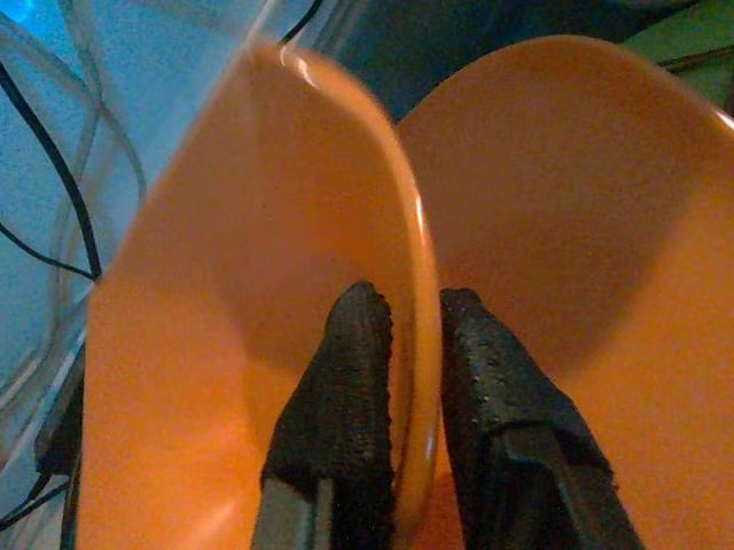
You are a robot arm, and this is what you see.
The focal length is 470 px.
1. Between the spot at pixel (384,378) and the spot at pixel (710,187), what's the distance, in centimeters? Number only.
7.7
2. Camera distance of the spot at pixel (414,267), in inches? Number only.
3.3
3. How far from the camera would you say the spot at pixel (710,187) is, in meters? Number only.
0.092
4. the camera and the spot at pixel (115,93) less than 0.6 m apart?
yes
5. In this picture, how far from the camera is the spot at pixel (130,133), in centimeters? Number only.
37.7
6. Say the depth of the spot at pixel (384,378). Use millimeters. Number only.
71
